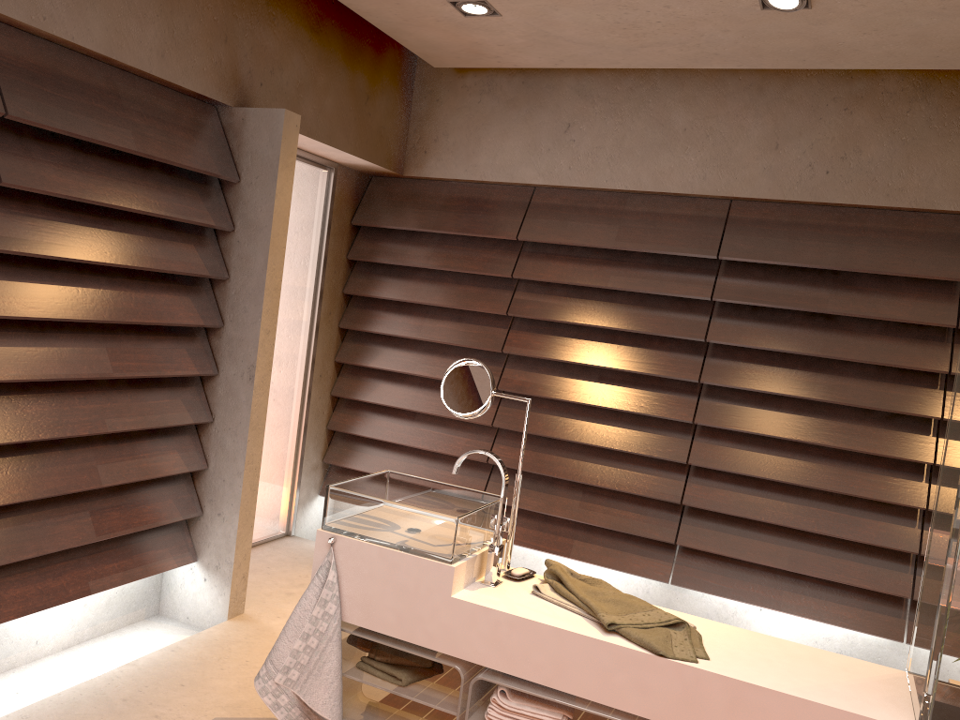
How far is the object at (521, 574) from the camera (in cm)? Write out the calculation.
Opposite edges: (502, 574), (535, 574)
True span ≈ 9.3 cm
Apparent span = 535 − 502 = 33 px
Focal length ≈ 830 px
Depth = focal length × true span / apparent span = 830 × 9.3 / 33 = 233.9 cm
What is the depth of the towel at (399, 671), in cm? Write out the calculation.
Opposite edges: (356, 664), (442, 672)
True span ≈ 24.4 cm
Apparent span = √((442 − 356)² + (672 − 664)²) = 86 px
Depth = focal length × true span / apparent span = 830 × 24.4 / 86 = 235.5 cm
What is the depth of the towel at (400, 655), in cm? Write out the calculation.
Opposite edges: (370, 649), (431, 666)
True span ≈ 18.4 cm
Apparent span = √((431 − 370)² + (666 − 649)²) = 63 px
Depth = focal length × true span / apparent span = 830 × 18.4 / 63 = 242.4 cm
